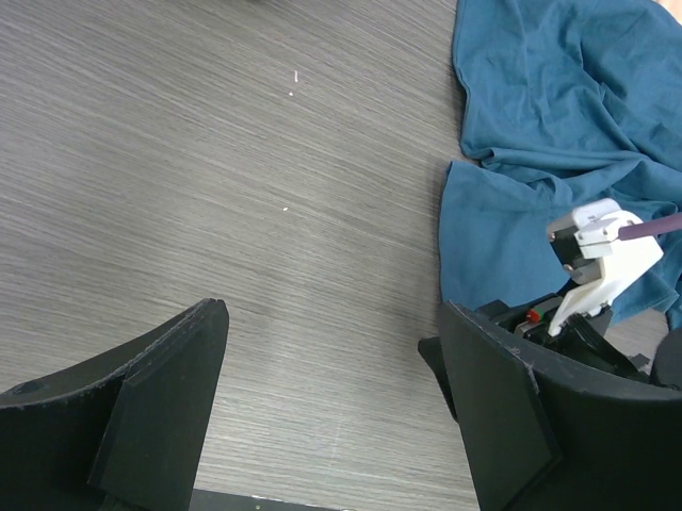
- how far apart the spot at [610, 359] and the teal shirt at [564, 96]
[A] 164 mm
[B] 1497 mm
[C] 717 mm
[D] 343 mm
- [D]
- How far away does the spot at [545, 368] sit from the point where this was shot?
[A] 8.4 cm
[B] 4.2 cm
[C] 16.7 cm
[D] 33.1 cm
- [A]
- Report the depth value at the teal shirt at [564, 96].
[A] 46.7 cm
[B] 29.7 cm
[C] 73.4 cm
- [A]
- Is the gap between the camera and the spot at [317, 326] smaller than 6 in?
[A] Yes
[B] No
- [B]
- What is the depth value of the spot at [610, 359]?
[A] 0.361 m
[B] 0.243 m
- [B]
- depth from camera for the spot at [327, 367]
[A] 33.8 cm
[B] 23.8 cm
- [A]
